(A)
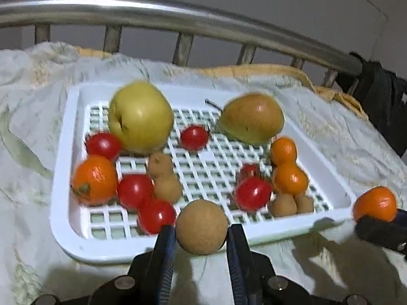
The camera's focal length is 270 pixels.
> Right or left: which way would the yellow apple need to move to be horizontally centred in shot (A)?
right
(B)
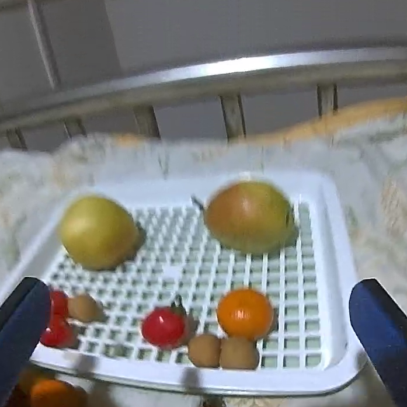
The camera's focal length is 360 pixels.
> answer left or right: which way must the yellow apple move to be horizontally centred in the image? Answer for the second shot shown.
right
